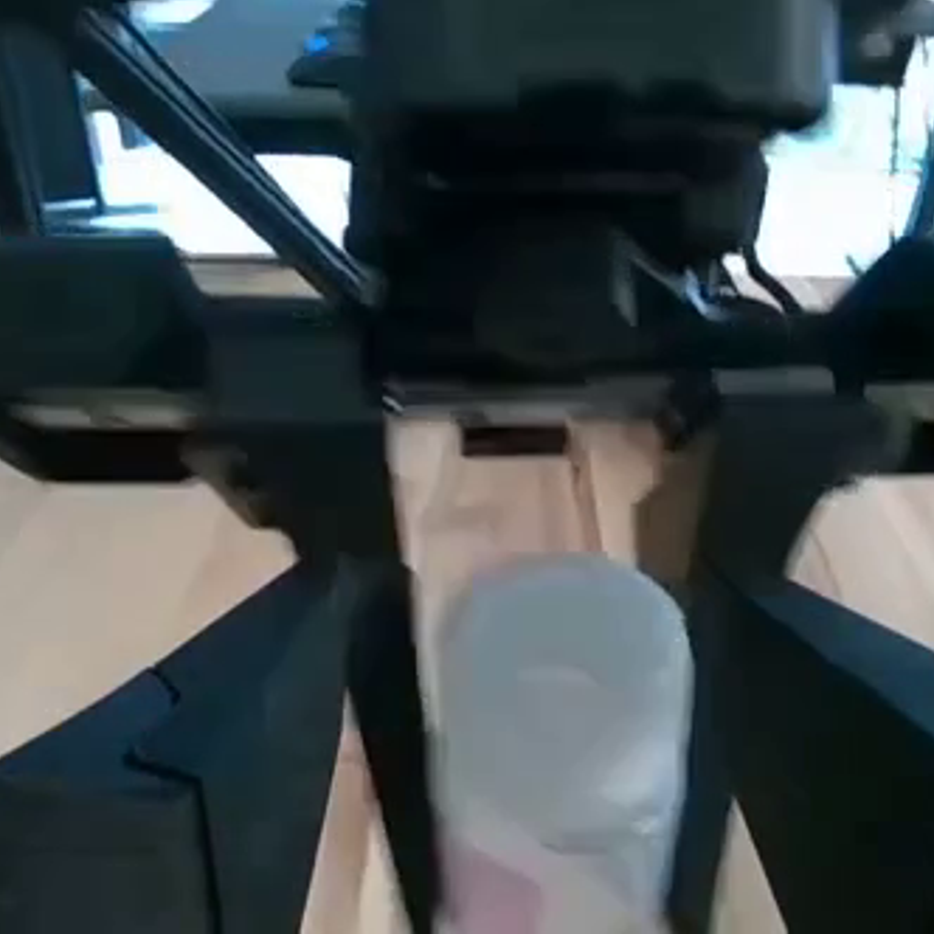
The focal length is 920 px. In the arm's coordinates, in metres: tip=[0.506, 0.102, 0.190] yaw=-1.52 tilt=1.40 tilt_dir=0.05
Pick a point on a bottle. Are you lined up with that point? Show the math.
Bottle: at (561, 651)
Spot straight below the gripper: (520, 757)
Gap right in the picture ~ 0.006 m
Gap up in the picture ~ 0.011 m
Picture right, in the arm's axes = (cos(yaw), sin(yaw)) = (cos(-1.52), sin(-1.52)) = (0.051, -0.999)
Picture up, in the arm's axes = (-sin(yaw), cos(yaw)) = (0.999, 0.051)
Move = gap right * picture right + gap up * picture up = 0.006 * (0.051, -0.999) + 0.011 * (0.999, 0.051) = (0.011, -0.005) m
New position = tip + move = (0.506, 0.102) + (0.011, -0.005) = (0.517, 0.097) m
Distance to move = sqrt(0.011**2 + (-0.005)**2) = 0.012 m
Lined up (within 0.02 m)? 0.012 < 0.02, so yes
